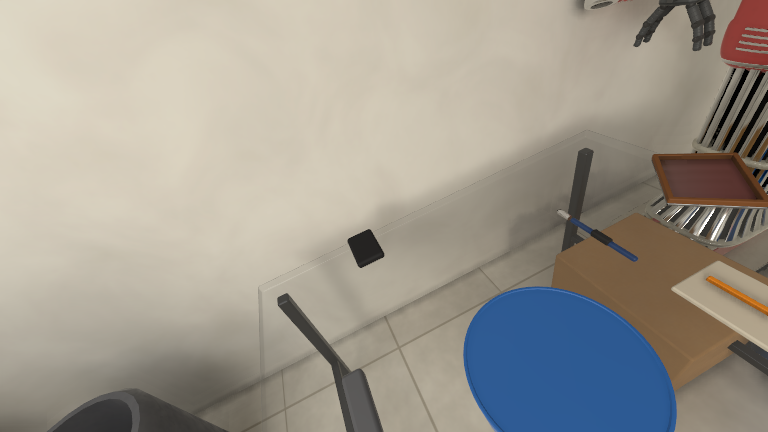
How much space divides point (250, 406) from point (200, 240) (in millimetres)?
949

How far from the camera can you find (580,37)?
111.2 centimetres

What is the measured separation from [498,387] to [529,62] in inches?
43.63

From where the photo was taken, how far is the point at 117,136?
2.516 ft

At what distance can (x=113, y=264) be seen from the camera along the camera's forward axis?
36.87 inches

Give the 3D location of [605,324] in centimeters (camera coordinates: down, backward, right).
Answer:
(19.4, -52.1, 39.6)

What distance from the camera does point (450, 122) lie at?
110.5 cm

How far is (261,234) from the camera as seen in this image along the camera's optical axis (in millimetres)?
1069

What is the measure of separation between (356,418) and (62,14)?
1.04 m

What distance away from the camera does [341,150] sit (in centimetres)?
100.9

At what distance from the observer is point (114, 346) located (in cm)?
109.7

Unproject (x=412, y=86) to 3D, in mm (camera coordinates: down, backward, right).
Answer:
(-435, -979, 96)

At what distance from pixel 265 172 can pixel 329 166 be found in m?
0.21

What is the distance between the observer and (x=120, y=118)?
75.0cm

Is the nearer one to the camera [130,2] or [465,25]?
[130,2]

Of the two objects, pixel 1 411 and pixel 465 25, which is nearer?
pixel 465 25

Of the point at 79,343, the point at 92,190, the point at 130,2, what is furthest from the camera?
the point at 79,343

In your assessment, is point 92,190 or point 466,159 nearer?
point 92,190

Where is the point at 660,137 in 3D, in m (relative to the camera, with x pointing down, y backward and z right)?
(-0.443, -1.643, 1.560)

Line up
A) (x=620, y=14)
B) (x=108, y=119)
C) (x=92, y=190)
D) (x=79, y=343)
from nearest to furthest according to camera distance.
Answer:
(x=108, y=119) → (x=92, y=190) → (x=79, y=343) → (x=620, y=14)

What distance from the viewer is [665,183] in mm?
802

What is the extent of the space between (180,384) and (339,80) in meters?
1.48

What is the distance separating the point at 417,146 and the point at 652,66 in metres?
1.19
